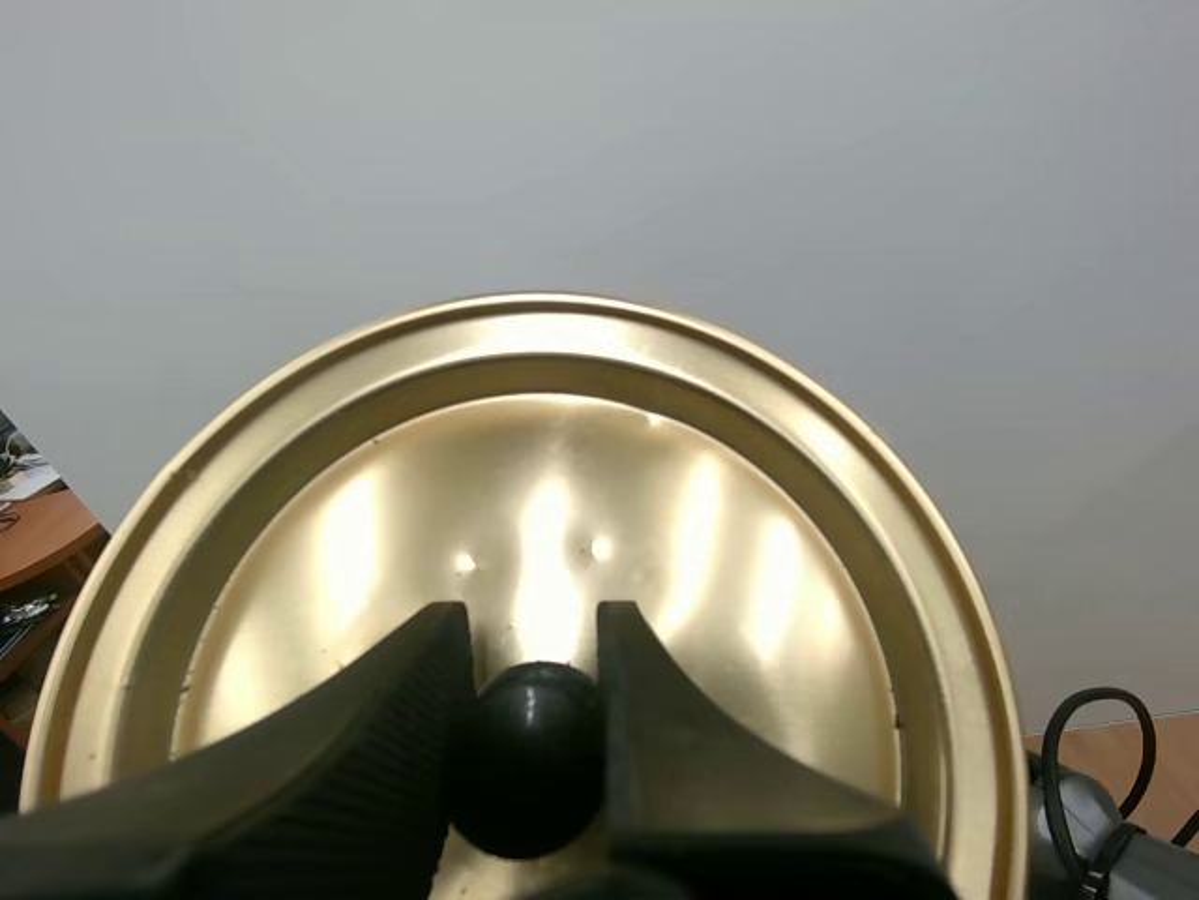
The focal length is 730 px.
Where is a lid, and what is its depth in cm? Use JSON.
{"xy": [531, 458], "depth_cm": 15.4}
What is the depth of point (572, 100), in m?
0.385
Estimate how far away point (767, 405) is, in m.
0.148
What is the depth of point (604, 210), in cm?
41.2
